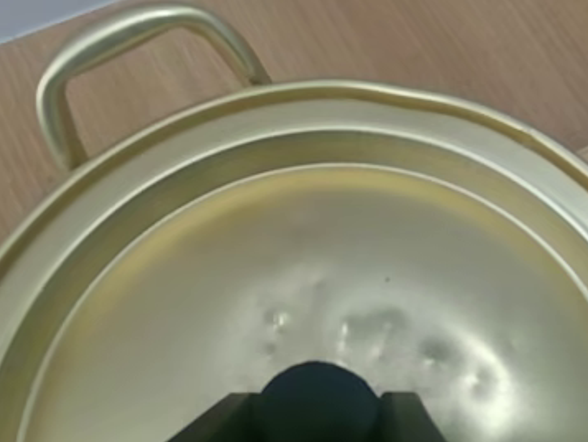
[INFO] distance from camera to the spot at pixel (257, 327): 14 centimetres
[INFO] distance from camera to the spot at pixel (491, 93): 24 centimetres
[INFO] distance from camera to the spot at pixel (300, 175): 16 centimetres
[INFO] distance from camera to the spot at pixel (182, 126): 16 centimetres
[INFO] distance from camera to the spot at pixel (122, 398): 14 centimetres
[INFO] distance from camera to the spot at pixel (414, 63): 25 centimetres
